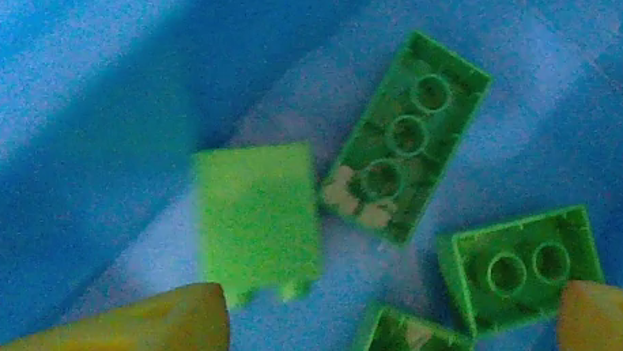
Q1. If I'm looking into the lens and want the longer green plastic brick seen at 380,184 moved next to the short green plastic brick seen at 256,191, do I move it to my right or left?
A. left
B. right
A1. B. right

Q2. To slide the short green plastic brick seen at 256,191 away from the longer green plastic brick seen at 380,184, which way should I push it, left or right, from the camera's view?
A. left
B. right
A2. A. left

